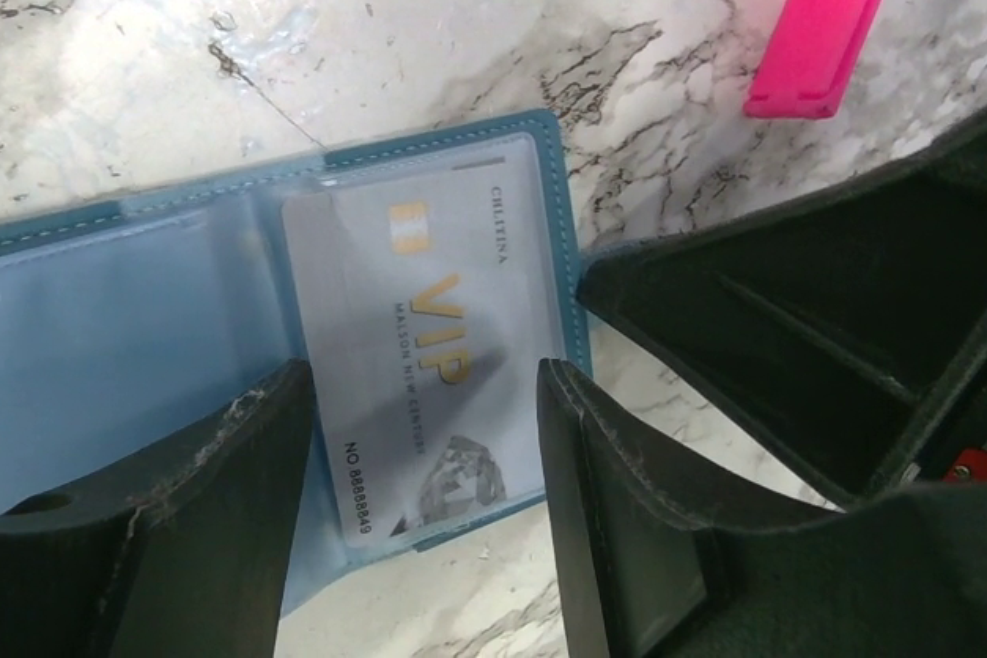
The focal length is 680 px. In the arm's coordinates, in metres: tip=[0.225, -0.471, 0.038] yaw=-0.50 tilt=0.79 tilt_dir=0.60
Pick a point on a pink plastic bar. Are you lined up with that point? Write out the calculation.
Pink plastic bar: pixel (828, 3)
Going straight down, the gripper lands at: (403, 356)
Offset right in the picture ~ 0.118 m
Offset up in the picture ~ 0.088 m
Picture right, in the arm's axes = (cos(yaw), sin(yaw)) = (cos(-0.50), sin(-0.50)) = (0.878, -0.479)
Picture up, in the arm's axes = (-sin(yaw), cos(yaw)) = (0.479, 0.878)
Move = offset right * picture right + offset up * picture up = 0.118 * (0.878, -0.479) + 0.088 * (0.479, 0.878) = (0.146, 0.021) m
Target = tip + move = (0.225, -0.471) + (0.146, 0.021) = (0.371, -0.450) m
Distance to move = sqrt(0.146**2 + 0.021**2) = 0.148 m
Lined up (within 0.02 m)? 0.148 >= 0.02, so no
